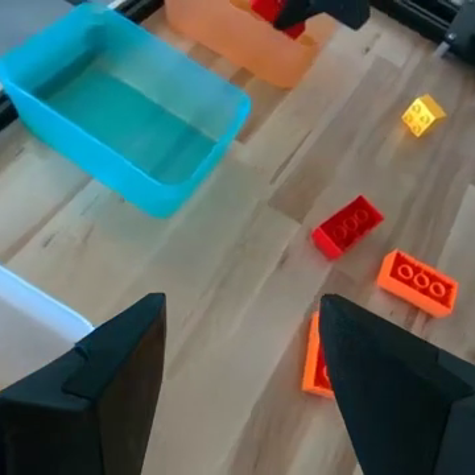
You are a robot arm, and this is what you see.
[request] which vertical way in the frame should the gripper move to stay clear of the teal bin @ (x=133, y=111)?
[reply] down
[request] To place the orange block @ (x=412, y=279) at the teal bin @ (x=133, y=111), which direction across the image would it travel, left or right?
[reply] left
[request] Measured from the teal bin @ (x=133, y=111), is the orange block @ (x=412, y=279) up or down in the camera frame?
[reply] down
